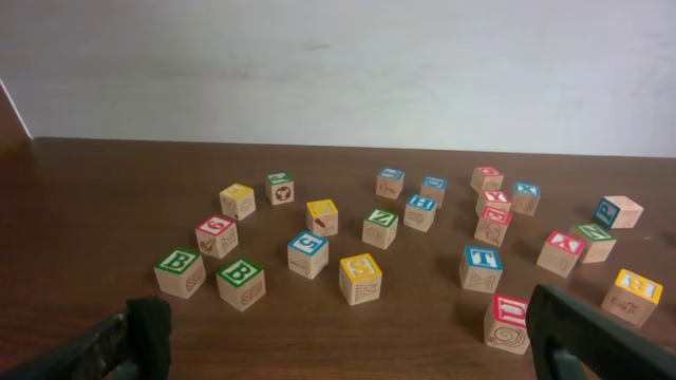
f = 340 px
Horizontally speaking, does the cube located at (x=180, y=269) need to move left or right to be in the middle of the image?
right
State whether the cube located at (x=180, y=269) lies to the right or left of the yellow block located at (x=360, y=267) as seen in the image.
left
Does the cube located at (x=180, y=269) measure over 0.1 m across? Yes or no?
no
